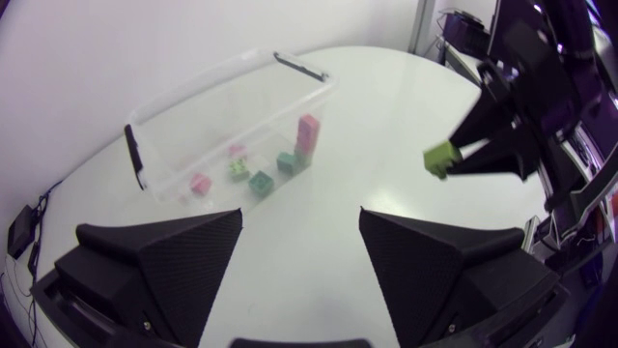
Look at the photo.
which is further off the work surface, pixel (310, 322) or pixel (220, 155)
pixel (220, 155)
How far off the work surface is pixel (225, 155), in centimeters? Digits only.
17.1
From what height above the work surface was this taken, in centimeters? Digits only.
32.8
